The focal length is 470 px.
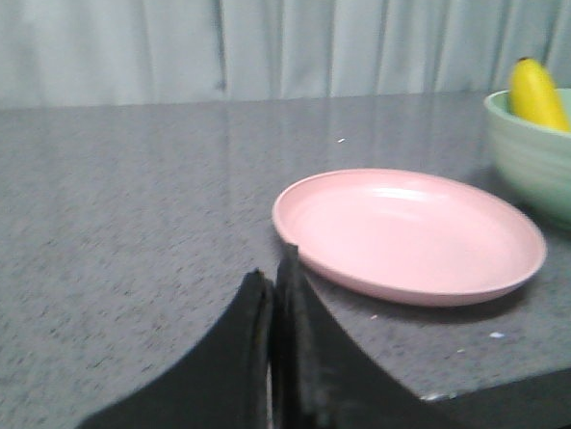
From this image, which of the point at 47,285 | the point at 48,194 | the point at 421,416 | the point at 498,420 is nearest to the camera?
the point at 421,416

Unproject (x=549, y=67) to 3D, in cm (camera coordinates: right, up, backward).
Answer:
(54.4, 30.2, -97.9)

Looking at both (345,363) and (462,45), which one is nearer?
(345,363)

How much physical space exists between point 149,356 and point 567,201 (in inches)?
12.62

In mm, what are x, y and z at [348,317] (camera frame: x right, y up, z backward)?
(38, -62, -290)

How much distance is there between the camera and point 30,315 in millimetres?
284

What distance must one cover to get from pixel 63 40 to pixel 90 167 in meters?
0.291

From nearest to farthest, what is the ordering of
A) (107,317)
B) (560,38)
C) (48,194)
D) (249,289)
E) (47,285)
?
(249,289) → (107,317) → (47,285) → (48,194) → (560,38)

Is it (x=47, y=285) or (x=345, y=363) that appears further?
(x=47, y=285)

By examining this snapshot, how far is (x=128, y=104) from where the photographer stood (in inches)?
29.03

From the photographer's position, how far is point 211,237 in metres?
0.372

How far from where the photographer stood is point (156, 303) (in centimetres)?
29.8

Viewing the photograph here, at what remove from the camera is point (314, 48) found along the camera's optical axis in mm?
804

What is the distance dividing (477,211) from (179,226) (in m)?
0.248

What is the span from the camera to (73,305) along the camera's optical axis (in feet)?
0.967

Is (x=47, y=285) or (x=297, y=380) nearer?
(x=297, y=380)

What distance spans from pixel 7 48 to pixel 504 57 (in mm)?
866

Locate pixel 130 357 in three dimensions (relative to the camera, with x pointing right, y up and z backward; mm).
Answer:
(-83, -76, -256)

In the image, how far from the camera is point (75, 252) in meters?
0.349

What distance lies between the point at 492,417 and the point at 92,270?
0.263m

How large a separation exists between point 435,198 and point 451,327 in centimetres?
16.5

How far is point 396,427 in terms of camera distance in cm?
5.8

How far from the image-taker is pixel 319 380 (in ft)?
0.232
